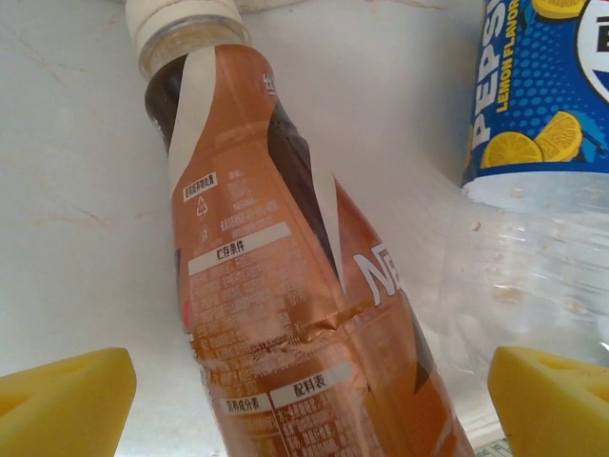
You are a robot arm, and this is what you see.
<question>From the viewpoint of this shot, is the Pepsi bottle located at (542, 87) under 0.07 meters away? Write 1 for yes and 0 for no.</question>
<answer>0</answer>
<question>Give me the depth of the brown-labelled bottle located at (285, 286). Measure in metres. Digits only.</question>
<answer>0.074</answer>
<question>Let me know whether the spot at (244, 434) is farther from the camera than 0.14 meters. Write 1 for yes and 0 for no.</question>
<answer>0</answer>
<question>Along the viewing direction, how far away is the spot at (36, 413) (metres)? Digits only.</question>
<answer>0.063</answer>
<question>Which has more distance from the camera: the spot at (498, 144) or the spot at (441, 146)?</question>
<answer>spot at (441, 146)</answer>
<question>Check whether the distance from the camera to the spot at (359, 74) is below 0.065 meters. Write 1 for yes and 0 for no.</question>
<answer>0</answer>
<question>What's the spatial distance between the brown-labelled bottle located at (285, 286) and the Pepsi bottle located at (542, 87) (metres)? Digits only.</question>
<answer>0.091</answer>
